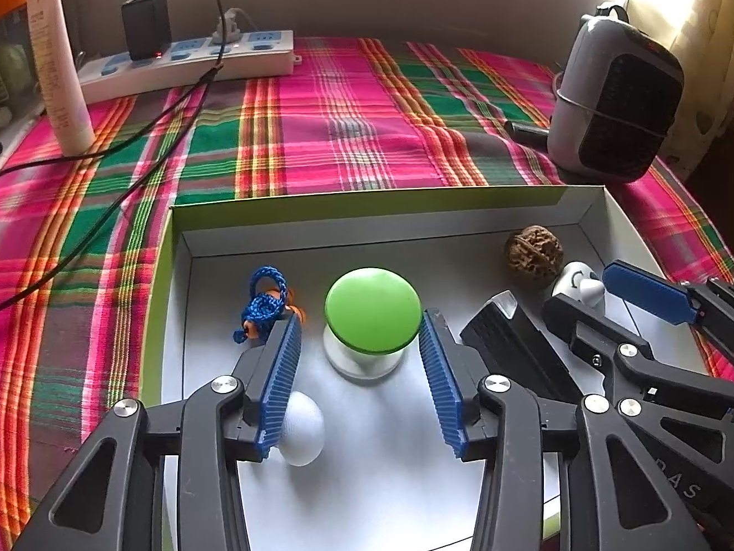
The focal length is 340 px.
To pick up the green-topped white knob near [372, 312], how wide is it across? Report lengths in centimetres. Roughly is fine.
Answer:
Around 3 centimetres.
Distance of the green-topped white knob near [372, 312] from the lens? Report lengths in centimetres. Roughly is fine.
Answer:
Around 11 centimetres.
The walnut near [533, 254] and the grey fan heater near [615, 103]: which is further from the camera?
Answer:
The grey fan heater.
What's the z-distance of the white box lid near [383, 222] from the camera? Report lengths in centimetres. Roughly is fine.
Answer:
Around 16 centimetres.
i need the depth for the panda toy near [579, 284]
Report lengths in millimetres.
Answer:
Around 138 millimetres.
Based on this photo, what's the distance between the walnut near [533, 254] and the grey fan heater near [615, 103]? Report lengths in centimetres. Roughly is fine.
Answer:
Around 15 centimetres.
